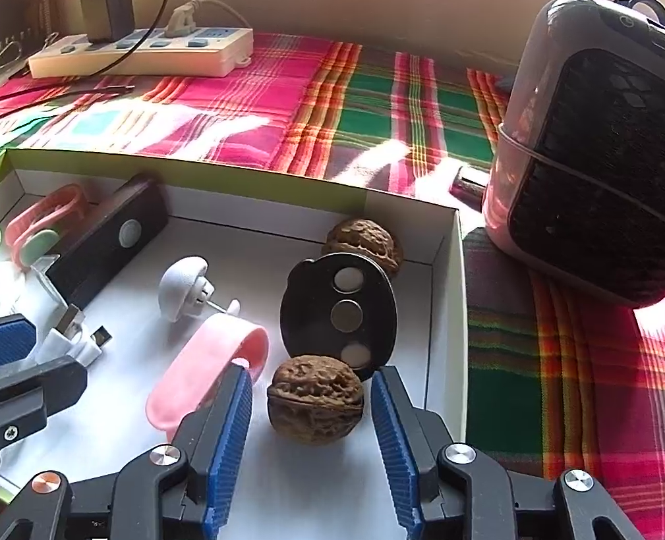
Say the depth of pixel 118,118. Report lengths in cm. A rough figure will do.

approx. 25 cm

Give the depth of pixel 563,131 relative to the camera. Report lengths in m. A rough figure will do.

approx. 0.13 m

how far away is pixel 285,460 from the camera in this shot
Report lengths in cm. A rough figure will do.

approx. 12 cm

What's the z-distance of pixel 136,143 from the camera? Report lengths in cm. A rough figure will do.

approx. 23 cm

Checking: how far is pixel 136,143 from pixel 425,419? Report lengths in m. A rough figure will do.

approx. 0.24 m

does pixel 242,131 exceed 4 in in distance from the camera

yes

